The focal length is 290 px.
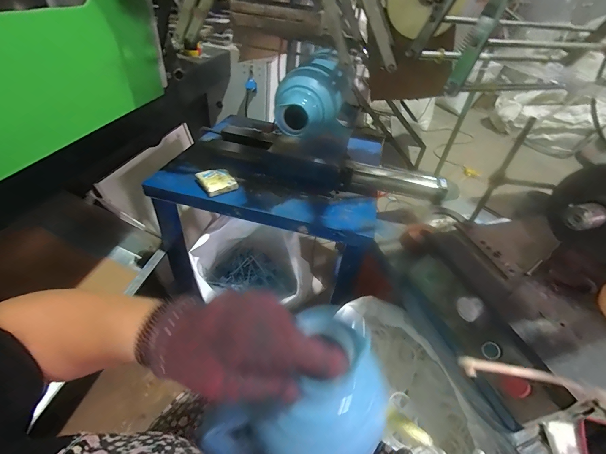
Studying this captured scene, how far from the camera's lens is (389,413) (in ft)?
2.266

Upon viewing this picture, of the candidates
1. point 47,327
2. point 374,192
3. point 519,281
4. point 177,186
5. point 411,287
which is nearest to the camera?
point 47,327

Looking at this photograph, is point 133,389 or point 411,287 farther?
point 133,389

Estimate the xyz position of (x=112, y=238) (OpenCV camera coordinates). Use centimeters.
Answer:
(-68.5, 4.0, 105.9)

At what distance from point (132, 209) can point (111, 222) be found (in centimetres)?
8.2

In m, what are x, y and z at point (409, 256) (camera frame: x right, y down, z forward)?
(0.274, 0.076, 0.752)

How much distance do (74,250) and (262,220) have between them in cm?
69.7

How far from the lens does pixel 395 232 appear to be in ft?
2.886

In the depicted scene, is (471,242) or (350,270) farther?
(350,270)

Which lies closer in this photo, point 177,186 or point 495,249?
point 495,249

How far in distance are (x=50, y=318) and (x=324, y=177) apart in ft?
2.162

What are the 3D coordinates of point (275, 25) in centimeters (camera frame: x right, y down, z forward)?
(-5.6, -42.3, 61.6)

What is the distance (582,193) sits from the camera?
1.380 feet

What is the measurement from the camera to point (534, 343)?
46.7cm

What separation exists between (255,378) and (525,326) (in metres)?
0.489

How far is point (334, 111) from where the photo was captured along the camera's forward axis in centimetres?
65.5

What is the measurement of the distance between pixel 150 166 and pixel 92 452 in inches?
42.49

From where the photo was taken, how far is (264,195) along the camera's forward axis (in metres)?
0.842

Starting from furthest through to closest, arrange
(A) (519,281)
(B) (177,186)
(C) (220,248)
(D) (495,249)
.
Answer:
(C) (220,248) > (B) (177,186) > (D) (495,249) > (A) (519,281)

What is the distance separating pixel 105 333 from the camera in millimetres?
258

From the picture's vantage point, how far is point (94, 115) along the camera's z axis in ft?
2.095

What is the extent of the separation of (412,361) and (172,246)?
2.638 feet

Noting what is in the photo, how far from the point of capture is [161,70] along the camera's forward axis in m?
0.810
